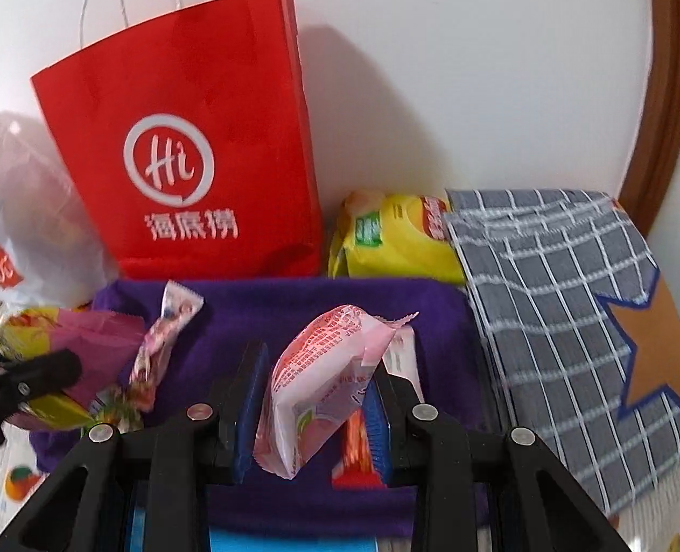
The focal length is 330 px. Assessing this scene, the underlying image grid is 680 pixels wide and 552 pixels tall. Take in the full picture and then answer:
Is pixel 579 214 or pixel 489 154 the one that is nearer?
pixel 579 214

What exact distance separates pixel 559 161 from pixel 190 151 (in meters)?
0.42

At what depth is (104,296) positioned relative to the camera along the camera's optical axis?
0.28 m

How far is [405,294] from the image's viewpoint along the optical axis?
290 mm

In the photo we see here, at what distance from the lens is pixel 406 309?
28.7 cm

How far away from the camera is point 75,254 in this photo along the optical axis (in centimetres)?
28.1

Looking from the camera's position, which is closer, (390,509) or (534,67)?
(390,509)

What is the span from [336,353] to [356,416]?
14.1 centimetres

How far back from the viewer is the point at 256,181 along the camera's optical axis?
0.24 meters

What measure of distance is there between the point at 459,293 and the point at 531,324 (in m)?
0.07

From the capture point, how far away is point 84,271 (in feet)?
0.98

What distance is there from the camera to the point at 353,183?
1.222 ft

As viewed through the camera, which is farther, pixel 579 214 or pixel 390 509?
pixel 579 214

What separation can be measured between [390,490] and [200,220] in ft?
0.87

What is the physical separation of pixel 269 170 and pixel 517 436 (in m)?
0.23

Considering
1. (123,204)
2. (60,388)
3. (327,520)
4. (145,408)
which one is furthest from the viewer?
(123,204)

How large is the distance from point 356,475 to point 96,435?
183 millimetres

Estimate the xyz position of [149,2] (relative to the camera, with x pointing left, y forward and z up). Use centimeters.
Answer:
(18.6, 20.6, 27.9)

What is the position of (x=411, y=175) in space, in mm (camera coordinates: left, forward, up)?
(-83, 364, 115)

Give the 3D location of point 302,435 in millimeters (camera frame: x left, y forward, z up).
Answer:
(12, 106, -56)

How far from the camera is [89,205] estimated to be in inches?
9.82

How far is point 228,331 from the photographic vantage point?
29.3 cm

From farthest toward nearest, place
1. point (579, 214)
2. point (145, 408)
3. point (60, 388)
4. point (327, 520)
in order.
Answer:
point (579, 214), point (145, 408), point (327, 520), point (60, 388)
